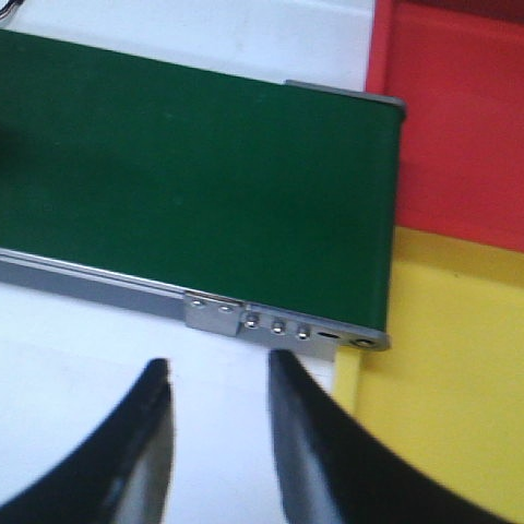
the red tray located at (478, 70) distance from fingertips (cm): 42.7
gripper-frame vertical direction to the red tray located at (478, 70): up
